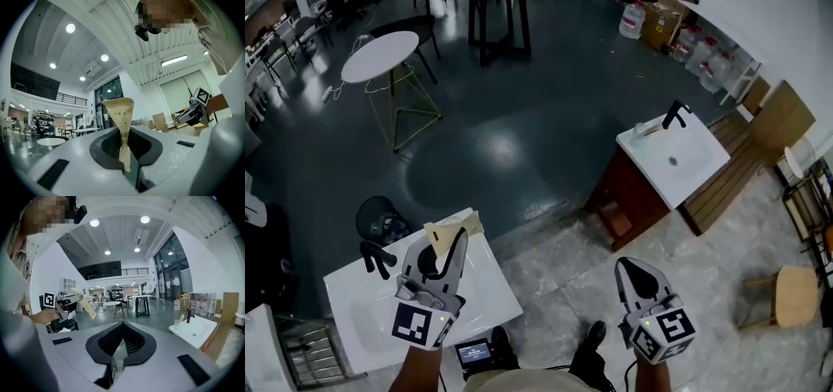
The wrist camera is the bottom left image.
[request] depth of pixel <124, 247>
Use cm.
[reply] 549.9cm
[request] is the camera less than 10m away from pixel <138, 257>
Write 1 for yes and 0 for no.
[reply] 1
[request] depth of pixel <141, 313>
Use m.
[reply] 2.211m
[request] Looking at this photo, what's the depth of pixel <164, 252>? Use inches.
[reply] 146.9in
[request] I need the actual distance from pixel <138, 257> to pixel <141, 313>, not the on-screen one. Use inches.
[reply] 268.6in
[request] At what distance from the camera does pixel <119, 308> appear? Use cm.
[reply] 209.5cm
